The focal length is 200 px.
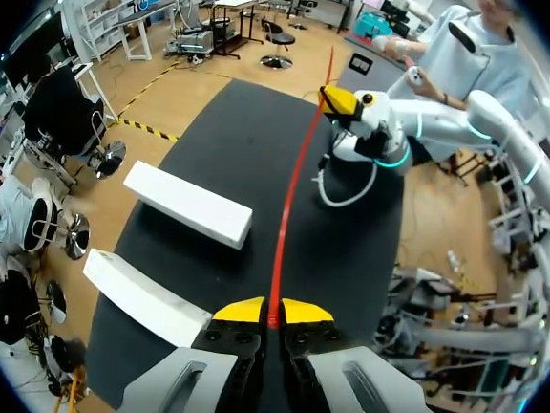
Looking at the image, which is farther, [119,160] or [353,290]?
[119,160]

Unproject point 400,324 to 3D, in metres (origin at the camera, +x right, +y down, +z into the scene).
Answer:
(0.758, 0.705, 0.893)

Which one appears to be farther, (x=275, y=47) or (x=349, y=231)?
(x=275, y=47)

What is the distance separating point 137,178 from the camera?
339mm

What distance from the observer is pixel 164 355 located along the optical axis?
0.315 metres

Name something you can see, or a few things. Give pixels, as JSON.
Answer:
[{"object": "thin red tape", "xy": [288, 202]}]

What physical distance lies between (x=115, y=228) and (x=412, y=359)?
213.5 cm

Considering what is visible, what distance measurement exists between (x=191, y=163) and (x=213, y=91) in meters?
1.566

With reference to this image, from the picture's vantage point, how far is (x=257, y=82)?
5.764 feet

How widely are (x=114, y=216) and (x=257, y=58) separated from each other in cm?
221.3

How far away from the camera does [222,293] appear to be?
0.392 metres

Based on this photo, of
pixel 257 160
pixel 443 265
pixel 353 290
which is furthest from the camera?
pixel 443 265

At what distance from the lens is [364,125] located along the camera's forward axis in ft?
0.808

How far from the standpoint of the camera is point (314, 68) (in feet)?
6.602

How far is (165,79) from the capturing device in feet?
5.470

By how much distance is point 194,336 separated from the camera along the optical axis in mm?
261

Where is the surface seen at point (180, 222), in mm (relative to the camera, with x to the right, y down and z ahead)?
(-217, 35, 431)

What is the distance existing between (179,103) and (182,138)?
1425 millimetres
